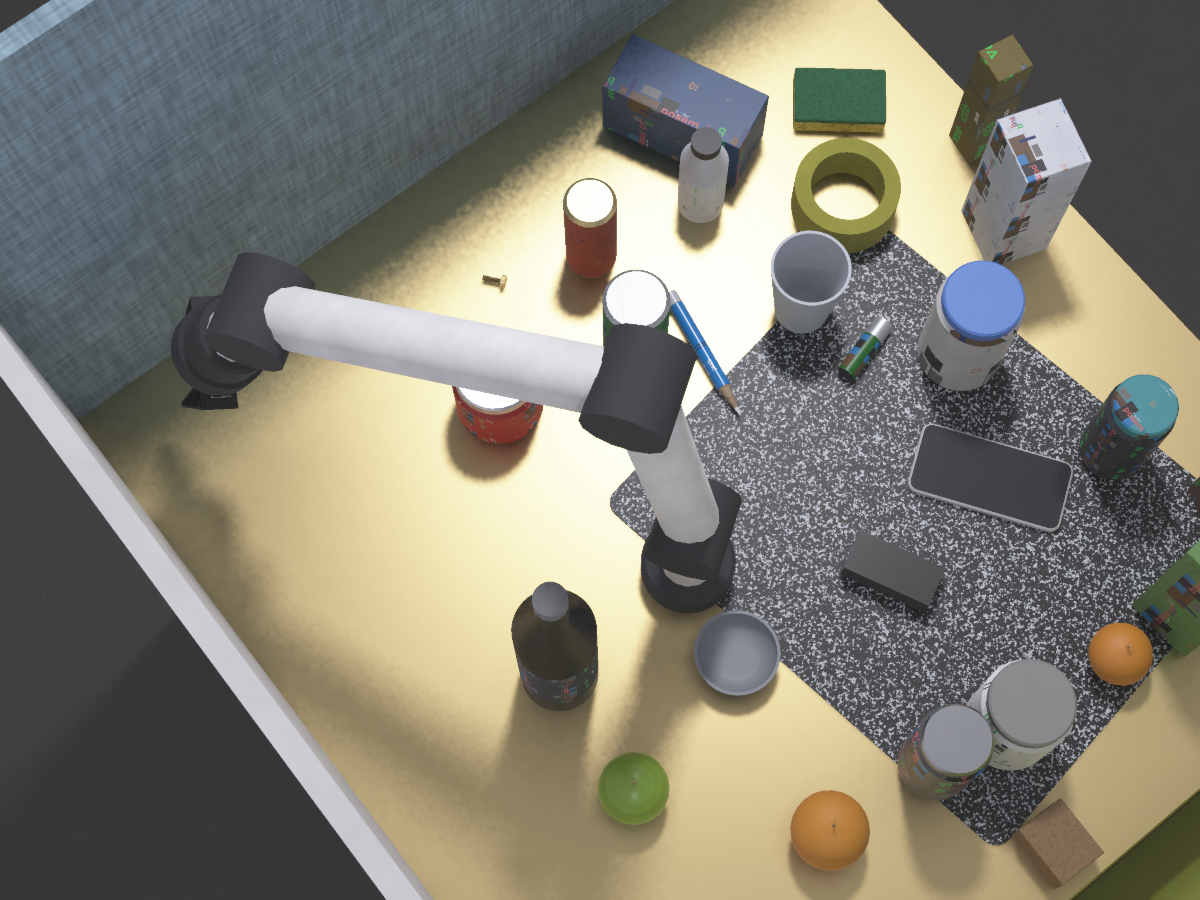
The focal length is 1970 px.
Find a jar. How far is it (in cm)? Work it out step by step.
Position in the image: (946, 751)
Endpoints: (918, 724), (972, 779)
Apparent size = √((972 - 918)² + (779 - 724)²) = 77 px
Physical size ≈ 6.7 cm
Distance from the camera = focal length · physical size / apparent size = 1970 · 6.7 / 77 = 171.4 cm
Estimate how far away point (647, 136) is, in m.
2.069
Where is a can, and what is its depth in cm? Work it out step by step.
Position in the image: (590, 227)
Endpoints: (564, 228), (616, 228)
Apparent size = 616 - 564 = 52 px
Physical size ≈ 5.1 cm
Distance from the camera = focal length · physical size / apparent size = 1970 · 5.1 / 52 = 193.2 cm
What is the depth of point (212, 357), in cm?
170.6
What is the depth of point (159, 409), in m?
2.005
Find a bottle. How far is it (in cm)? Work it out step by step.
Position in the image: (556, 647)
Endpoints: (514, 648), (597, 643)
Apparent size = √((597 - 514)² + (648 - 643)²) = 83 px
Physical size ≈ 7.3 cm
Distance from the camera = focal length · physical size / apparent size = 1970 · 7.3 / 83 = 173.3 cm
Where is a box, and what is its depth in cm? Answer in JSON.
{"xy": [989, 95], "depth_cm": 194.9}
